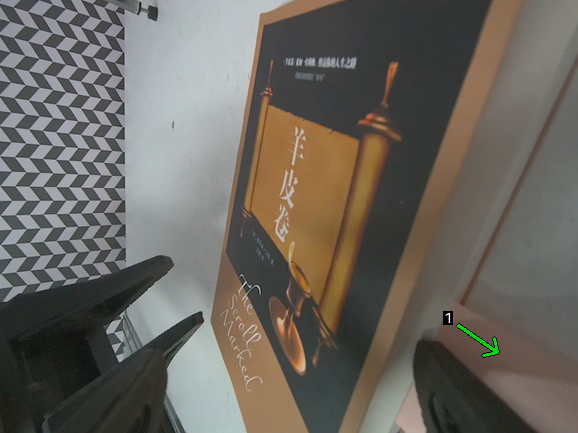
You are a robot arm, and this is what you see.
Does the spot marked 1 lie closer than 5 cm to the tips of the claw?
Nope
